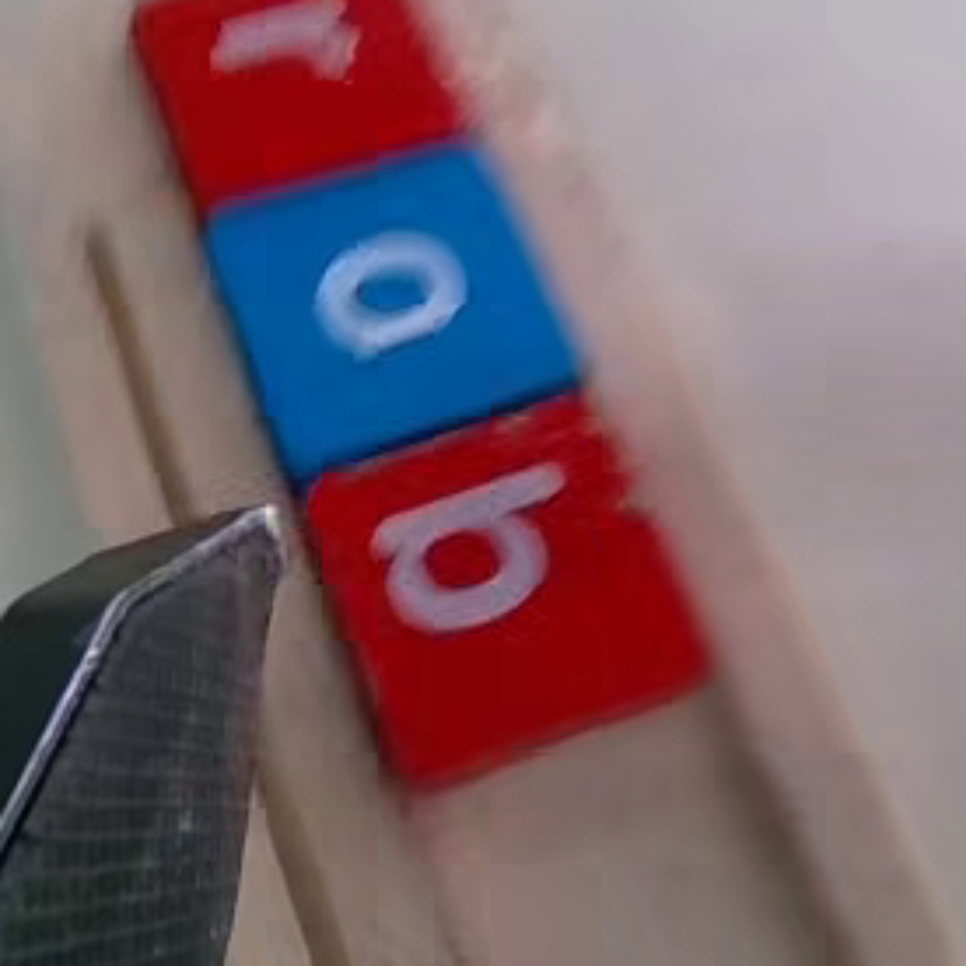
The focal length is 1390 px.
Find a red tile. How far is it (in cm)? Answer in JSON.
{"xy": [488, 558], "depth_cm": 12.8}
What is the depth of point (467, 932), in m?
0.122
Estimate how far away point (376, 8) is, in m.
0.152
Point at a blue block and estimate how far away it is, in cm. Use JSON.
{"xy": [397, 316], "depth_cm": 13.7}
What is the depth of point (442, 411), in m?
0.134
